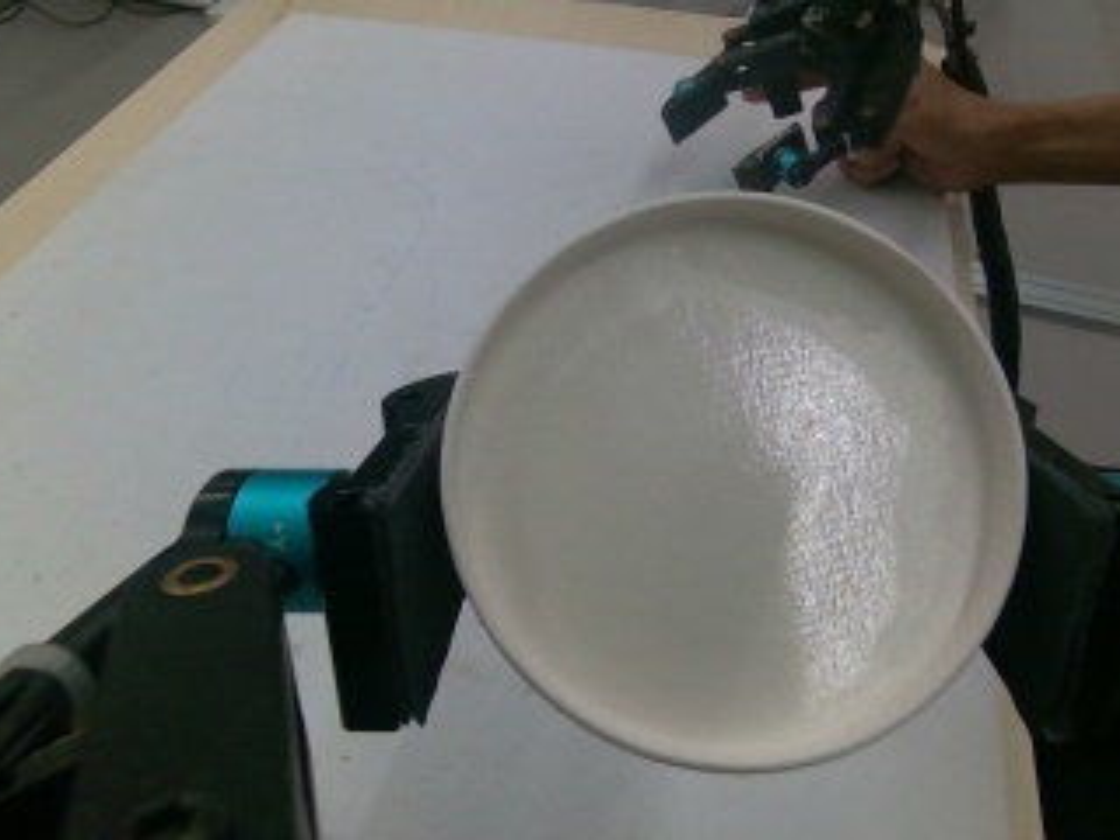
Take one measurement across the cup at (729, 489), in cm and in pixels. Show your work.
Actual span ~ 6.0 cm
Endpoints: (534, 685), (935, 284)
Span in the image = sqrt((935 - 534)**2 + (685 - 284)**2) = 567 px
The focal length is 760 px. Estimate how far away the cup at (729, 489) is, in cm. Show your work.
Distance from the camera = focal length * actual span / span in the image = 760 * 6.0 / 567 = 8.0 cm
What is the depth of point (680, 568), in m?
0.08
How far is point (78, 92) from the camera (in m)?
1.71
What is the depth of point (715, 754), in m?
0.07
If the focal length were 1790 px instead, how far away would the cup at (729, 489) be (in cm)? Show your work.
Distance from the camera = focal length * actual span / span in the image = 1790 * 6.0 / 567 = 18.9 cm
